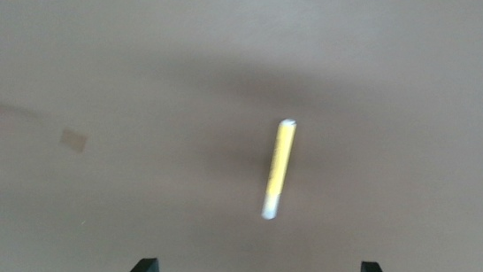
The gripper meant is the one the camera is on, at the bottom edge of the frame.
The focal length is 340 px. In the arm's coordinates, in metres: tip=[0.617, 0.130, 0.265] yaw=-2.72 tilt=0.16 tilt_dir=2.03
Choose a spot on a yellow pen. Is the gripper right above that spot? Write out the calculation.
Yellow pen: at (286, 131)
Where the gripper would land: (272, 130)
Gap right in the picture ≈ 0.017 m
Gap up in the picture ≈ -0.001 m
Picture right, in the arm's axes = (cos(yaw), sin(yaw)) = (cos(-2.72), sin(-2.72)) = (-0.912, -0.409)
Picture up, in the arm's axes = (-sin(yaw), cos(yaw)) = (0.409, -0.912)
Move = gap right × picture right + gap up × picture up = 0.017 × (-0.912, -0.409) + (-0.001) × (0.409, -0.912) = (-0.016, -0.006) m
Goal = tip + move = (0.617, 0.130) + (-0.016, -0.006) = (0.601, 0.124) m
Distance to move = √((-0.016)² + (-0.006)²) = 0.017 m
Lined up (within 0.02 m)? 0.017 < 0.02, so yes
